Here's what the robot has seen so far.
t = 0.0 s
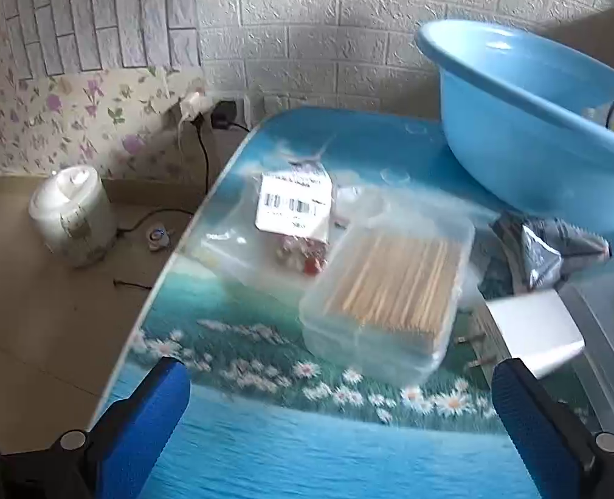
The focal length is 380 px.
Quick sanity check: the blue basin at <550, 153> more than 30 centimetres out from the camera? no
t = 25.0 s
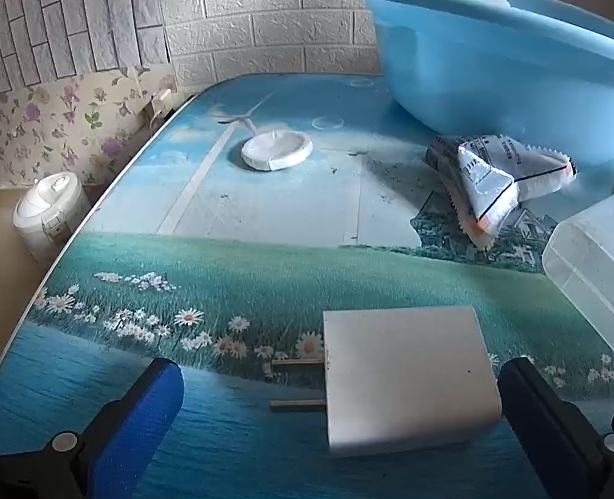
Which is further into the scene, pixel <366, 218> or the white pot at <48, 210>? the white pot at <48, 210>
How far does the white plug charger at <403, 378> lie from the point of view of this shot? 8 centimetres
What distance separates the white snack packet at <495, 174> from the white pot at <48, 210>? 94 centimetres
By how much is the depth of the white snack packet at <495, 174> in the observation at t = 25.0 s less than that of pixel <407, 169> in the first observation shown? 11 centimetres
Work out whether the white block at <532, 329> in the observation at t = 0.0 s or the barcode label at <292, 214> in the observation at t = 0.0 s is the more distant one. the barcode label
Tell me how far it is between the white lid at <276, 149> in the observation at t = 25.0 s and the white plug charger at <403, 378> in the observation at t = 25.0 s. 15 centimetres
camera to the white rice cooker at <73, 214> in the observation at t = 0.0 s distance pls 78 centimetres
